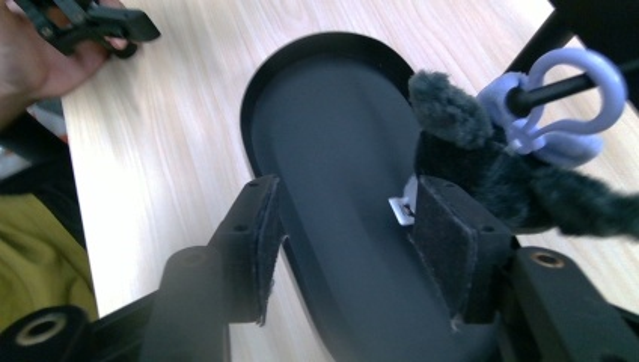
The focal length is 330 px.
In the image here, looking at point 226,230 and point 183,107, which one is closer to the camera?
point 226,230

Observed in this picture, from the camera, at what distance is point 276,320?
251mm

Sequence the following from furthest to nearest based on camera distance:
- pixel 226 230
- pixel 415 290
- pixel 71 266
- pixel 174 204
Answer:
pixel 71 266, pixel 174 204, pixel 415 290, pixel 226 230

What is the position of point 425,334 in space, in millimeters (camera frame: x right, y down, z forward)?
(79, 112, 239)

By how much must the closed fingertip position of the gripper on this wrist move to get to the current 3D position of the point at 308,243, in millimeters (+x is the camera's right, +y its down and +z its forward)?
(-17, 41, 150)

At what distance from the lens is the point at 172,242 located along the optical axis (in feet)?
0.892

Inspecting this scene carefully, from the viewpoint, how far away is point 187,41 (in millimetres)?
325

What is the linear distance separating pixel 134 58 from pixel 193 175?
0.144 metres

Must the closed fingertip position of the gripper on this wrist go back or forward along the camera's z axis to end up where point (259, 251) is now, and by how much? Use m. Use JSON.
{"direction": "back", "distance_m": 0.037}

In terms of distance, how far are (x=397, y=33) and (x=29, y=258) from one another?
0.414 m

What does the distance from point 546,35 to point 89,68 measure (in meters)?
0.367

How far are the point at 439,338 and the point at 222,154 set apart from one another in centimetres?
22.8

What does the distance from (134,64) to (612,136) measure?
44.0 cm

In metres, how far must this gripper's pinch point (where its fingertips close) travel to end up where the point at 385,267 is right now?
0.159

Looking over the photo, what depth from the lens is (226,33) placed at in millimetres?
325

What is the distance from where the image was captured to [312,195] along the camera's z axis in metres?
0.273

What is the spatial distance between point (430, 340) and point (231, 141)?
0.228 metres

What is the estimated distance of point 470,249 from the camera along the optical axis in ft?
0.225

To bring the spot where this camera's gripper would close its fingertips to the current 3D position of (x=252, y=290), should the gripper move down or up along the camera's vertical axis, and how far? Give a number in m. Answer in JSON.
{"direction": "down", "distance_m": 0.017}

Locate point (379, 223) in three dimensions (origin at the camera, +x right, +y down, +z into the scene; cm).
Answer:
(4.9, 3.4, 26.3)

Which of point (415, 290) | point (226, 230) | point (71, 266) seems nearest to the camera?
point (226, 230)

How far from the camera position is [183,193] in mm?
283

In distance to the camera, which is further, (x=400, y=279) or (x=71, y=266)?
(x=71, y=266)

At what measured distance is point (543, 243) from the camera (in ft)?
0.834

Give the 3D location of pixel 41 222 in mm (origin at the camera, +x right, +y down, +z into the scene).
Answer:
(-304, 45, 356)

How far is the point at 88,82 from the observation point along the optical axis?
320mm

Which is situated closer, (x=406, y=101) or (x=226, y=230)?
(x=226, y=230)
